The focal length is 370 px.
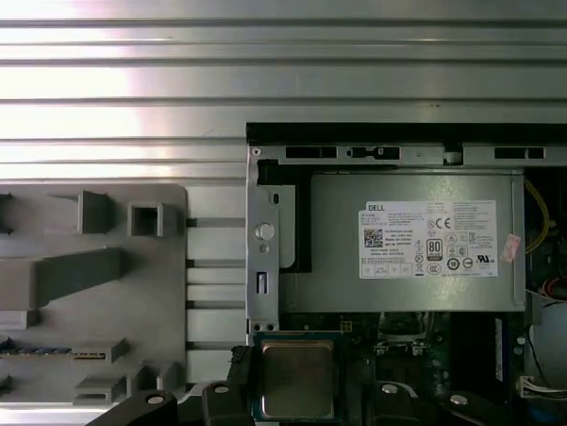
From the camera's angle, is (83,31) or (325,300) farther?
(83,31)

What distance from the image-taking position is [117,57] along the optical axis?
367 millimetres

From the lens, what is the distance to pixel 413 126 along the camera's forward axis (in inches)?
7.71

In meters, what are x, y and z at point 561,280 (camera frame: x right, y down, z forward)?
(0.237, 0.057, 0.317)

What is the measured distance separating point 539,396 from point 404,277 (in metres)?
0.22

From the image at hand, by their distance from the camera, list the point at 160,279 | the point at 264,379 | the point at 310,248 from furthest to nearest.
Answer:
the point at 160,279 → the point at 310,248 → the point at 264,379

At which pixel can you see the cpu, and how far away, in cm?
(298, 378), 14.9 cm

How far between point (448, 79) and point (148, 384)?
413 millimetres

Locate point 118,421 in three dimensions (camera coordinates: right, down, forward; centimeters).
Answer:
(-4.0, 5.1, 8.9)

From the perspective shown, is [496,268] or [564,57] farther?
[564,57]

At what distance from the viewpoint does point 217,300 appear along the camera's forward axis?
0.36m

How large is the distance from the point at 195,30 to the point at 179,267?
0.23 meters

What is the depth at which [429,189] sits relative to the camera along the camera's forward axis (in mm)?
208

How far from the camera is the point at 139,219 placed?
1.070ft

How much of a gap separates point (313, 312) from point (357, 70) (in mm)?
263

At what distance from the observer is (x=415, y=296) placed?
0.21 metres

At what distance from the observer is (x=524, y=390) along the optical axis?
0.32m

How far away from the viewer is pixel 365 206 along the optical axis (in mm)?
208
